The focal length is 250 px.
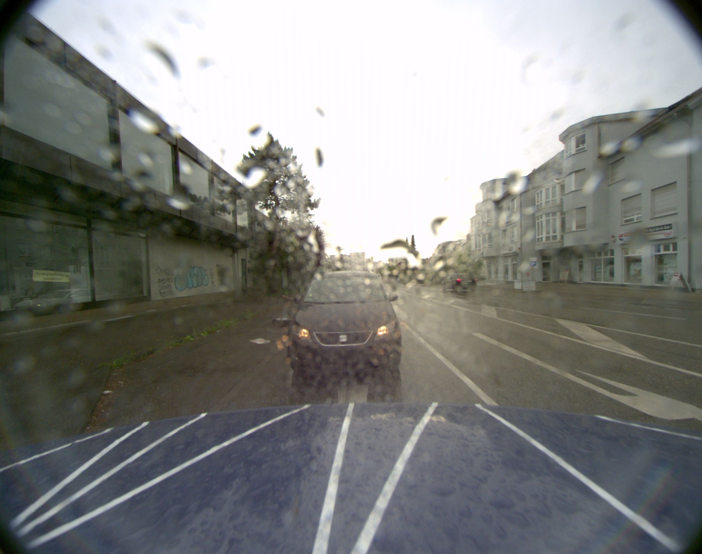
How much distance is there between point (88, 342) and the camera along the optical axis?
600 centimetres

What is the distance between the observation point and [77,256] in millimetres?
7514

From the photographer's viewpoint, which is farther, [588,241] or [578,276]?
[578,276]

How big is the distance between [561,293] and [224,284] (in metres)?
22.0

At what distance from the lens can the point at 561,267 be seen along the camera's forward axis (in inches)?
898

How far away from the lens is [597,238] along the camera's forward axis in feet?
58.0

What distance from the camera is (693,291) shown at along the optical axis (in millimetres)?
12557

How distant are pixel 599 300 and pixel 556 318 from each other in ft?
20.8

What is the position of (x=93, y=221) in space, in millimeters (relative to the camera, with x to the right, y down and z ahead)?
(-8177, -1820, 7775)

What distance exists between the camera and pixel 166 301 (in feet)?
35.8

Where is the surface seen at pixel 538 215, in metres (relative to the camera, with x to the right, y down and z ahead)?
(16.73, -5.77, 22.13)

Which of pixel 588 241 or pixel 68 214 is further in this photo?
pixel 588 241

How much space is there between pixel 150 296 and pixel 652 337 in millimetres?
15817

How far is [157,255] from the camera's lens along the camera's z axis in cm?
1045

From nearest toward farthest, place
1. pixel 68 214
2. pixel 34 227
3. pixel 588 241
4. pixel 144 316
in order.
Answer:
pixel 68 214
pixel 34 227
pixel 144 316
pixel 588 241

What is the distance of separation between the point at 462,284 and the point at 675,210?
11.6 metres

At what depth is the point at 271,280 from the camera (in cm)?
1905

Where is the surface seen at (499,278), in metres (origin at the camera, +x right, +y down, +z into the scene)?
(17.91, -0.13, 30.14)

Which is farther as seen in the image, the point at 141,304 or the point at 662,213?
the point at 662,213

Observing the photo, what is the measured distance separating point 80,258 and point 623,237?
27.8 m

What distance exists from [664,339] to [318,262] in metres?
28.8

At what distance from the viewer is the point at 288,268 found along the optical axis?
22.9 meters

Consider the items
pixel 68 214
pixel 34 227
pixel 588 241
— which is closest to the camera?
pixel 68 214
